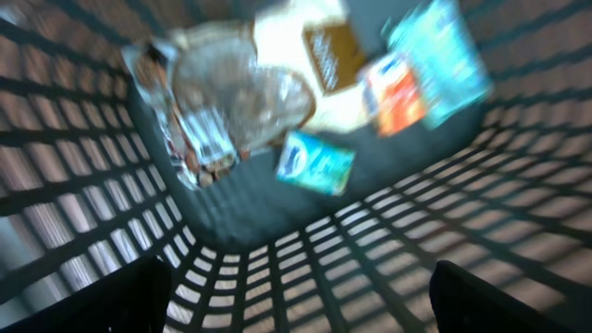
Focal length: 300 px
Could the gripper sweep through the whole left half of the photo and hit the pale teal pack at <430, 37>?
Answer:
no
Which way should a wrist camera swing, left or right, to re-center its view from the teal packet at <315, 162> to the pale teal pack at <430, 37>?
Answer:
right
